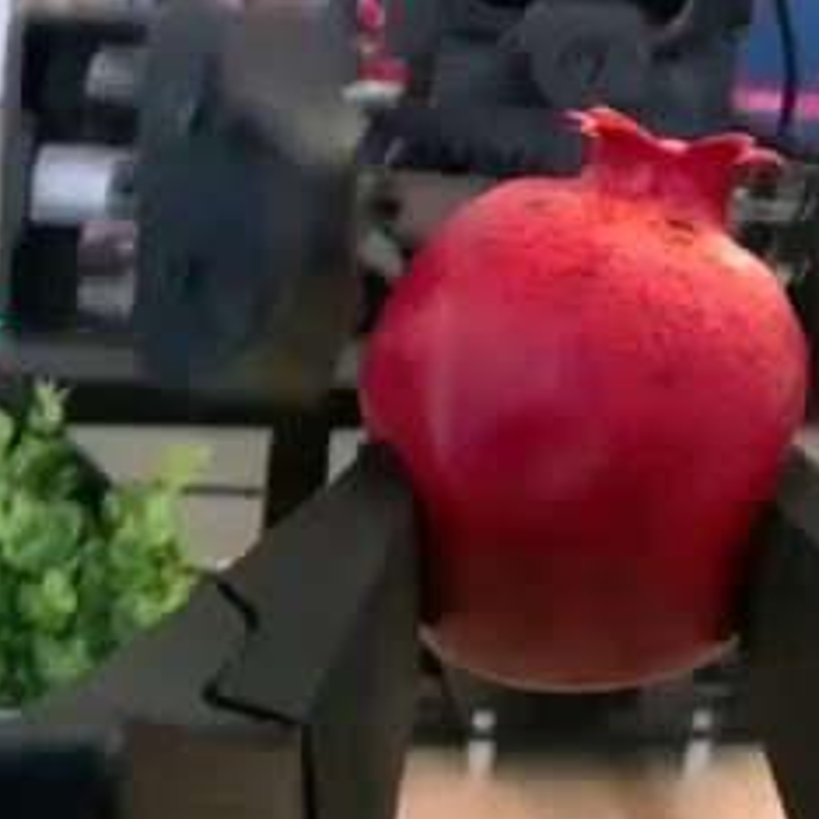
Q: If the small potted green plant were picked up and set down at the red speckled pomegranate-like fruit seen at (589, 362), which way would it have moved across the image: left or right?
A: Right.
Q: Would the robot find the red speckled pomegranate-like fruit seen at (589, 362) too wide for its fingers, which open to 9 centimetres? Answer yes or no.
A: No.
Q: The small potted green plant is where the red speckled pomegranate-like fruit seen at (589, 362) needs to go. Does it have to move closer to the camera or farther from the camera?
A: Farther.
